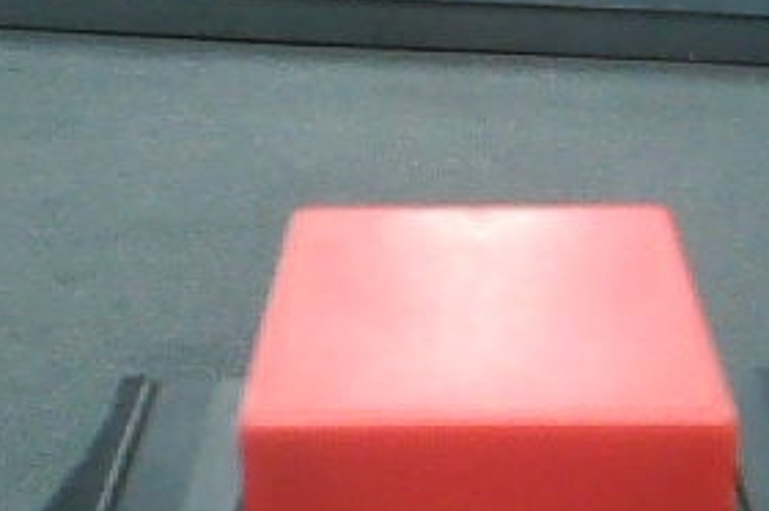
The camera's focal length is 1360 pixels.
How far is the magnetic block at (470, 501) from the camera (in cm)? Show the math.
Actual span ≈ 3.1 cm
Edges: (243, 501), (740, 501)
Span in pixels = 740 − 243 = 497 px
Depth = focal length × actual span ÷ span in pixels = 1360 × 3.1 ÷ 497 = 8.5 cm
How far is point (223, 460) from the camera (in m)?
0.12
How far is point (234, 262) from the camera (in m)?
0.70
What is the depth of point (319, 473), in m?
0.09
